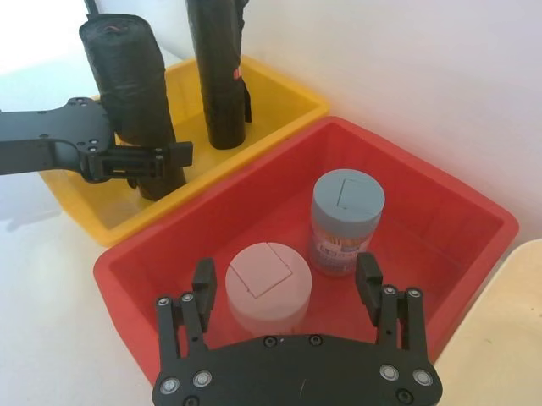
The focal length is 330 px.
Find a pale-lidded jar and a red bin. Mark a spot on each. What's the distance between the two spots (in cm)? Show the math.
Pale-lidded jar: at (264, 283), depth ≈ 18.3 cm
Red bin: at (474, 220), depth ≈ 24.6 cm
Gap across the image ≈ 15.8 cm
Depth gap = 24.6 - 18.3 = 6.3 cm
Straight-line distance = √(gap across the image² + depth gap²) = √(15.8² + 6.3²) = 17.0 cm
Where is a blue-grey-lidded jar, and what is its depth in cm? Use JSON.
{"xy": [347, 204], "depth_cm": 22.0}
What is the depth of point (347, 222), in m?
0.213
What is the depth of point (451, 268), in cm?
27.8
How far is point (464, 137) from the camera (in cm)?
27.4
